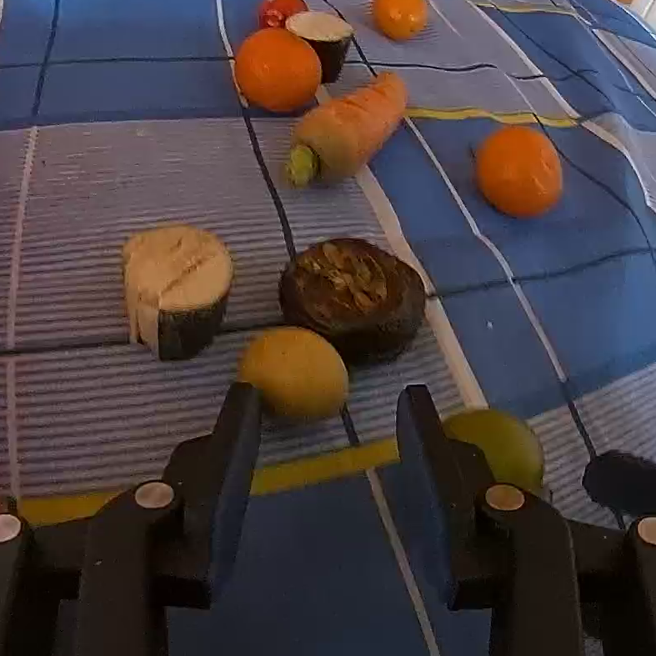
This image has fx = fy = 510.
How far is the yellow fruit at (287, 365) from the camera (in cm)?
13.0
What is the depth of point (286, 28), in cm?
23.1
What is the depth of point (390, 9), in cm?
27.8
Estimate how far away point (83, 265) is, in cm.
14.8
